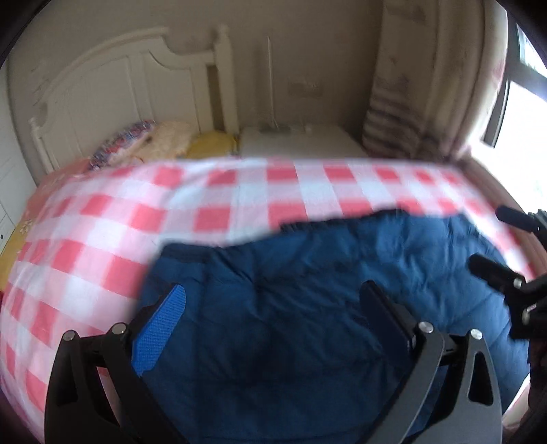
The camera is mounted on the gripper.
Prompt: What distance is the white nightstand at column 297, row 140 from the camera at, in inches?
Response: 33.0 in.

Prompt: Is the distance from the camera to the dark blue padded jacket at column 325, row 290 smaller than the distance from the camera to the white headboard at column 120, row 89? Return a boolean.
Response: True

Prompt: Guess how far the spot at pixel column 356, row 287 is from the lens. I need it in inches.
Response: 6.4 in.

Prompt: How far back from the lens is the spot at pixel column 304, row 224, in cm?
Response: 25.5 cm.

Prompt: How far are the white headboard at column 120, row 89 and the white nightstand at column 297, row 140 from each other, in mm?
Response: 949 mm.

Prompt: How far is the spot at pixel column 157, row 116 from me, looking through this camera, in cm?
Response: 84.6 cm.

